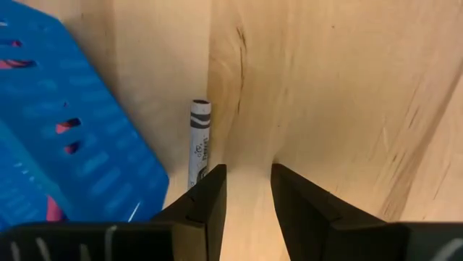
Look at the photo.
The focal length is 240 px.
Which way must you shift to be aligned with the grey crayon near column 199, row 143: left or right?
Left.
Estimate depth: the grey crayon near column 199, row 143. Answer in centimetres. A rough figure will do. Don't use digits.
Ten centimetres.
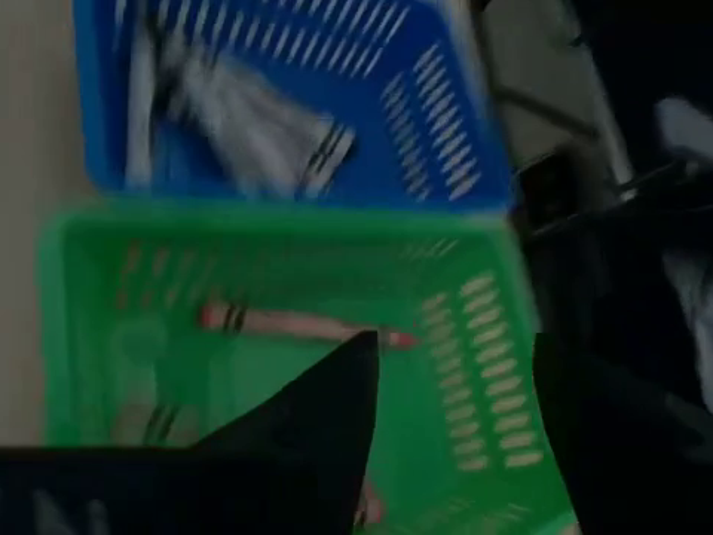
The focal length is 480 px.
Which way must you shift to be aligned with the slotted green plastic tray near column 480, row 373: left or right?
Right.
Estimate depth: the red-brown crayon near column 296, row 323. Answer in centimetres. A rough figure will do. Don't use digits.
Eighteen centimetres.
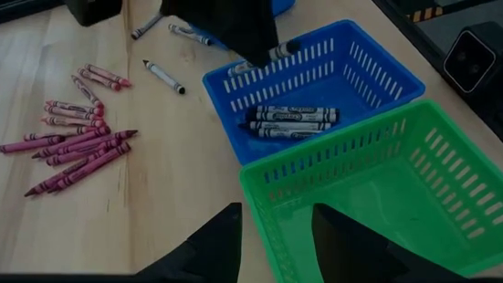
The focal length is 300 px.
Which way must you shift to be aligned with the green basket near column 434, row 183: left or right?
Right.
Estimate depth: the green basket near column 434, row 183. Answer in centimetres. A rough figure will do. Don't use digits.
Twenty-three centimetres.
